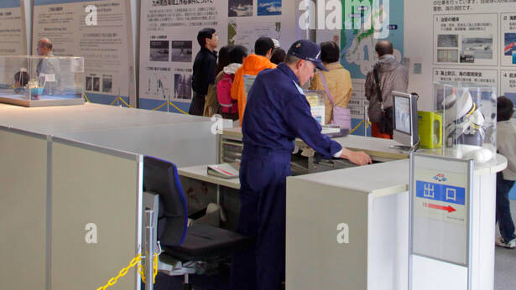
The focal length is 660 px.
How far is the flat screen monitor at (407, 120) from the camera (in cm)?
360.2
